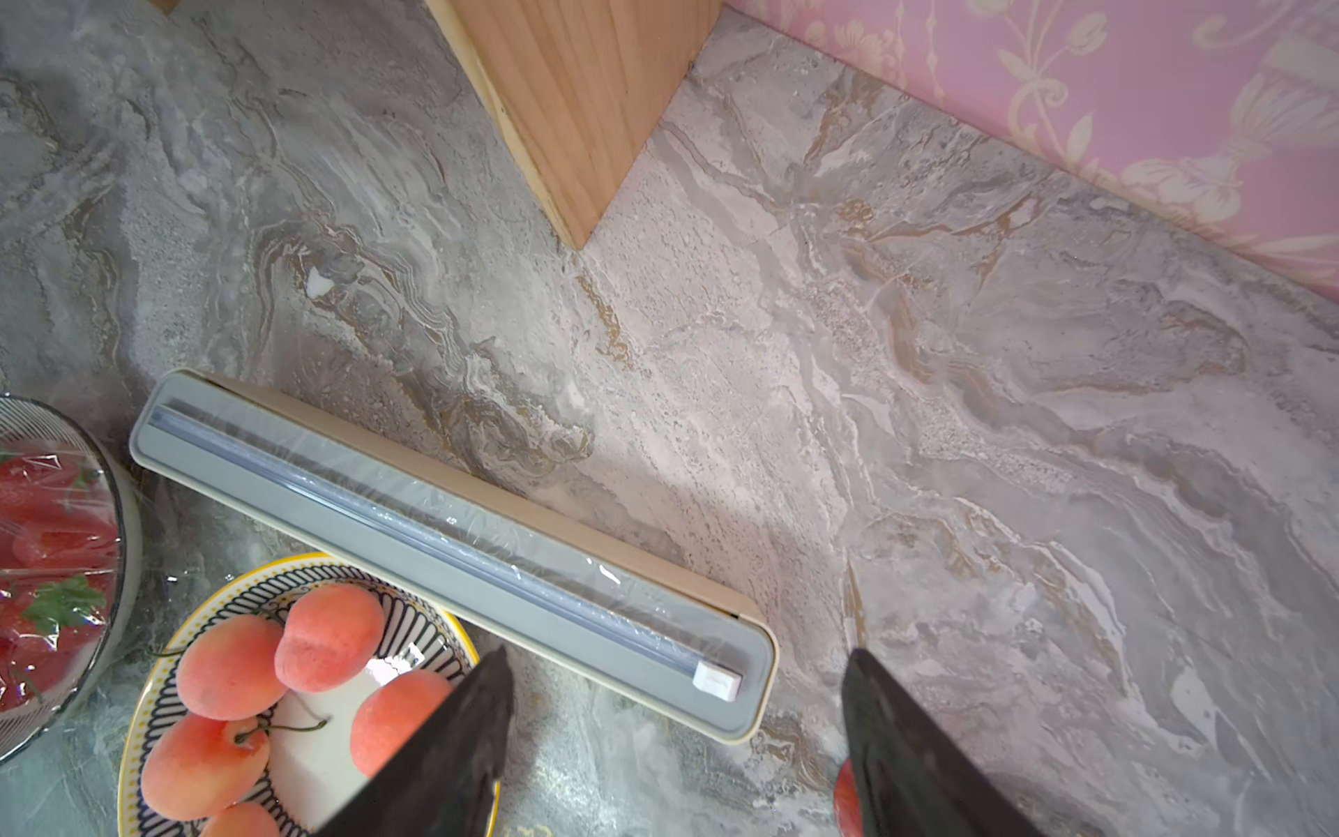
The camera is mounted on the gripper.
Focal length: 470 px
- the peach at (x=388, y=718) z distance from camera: 0.240 m
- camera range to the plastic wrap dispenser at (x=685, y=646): 0.220 m
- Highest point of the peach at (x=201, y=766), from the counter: 0.052 m
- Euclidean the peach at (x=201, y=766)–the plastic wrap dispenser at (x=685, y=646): 0.259 m
